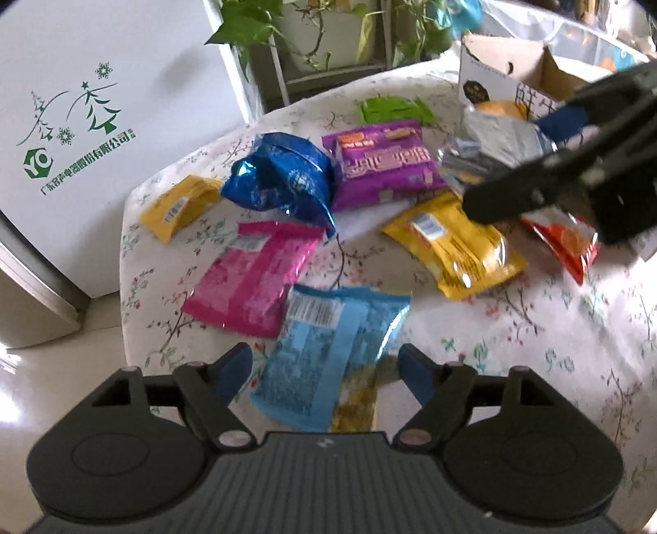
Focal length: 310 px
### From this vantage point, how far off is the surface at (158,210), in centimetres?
approx. 25.6 centimetres

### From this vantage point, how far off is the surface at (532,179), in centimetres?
approx. 7.8 centimetres

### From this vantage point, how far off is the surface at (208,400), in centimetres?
approx. 7.4 centimetres

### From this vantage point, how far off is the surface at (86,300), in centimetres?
approx. 58.9 centimetres

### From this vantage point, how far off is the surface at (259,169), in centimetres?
approx. 18.5 centimetres

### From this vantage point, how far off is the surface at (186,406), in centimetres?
approx. 7.5 centimetres

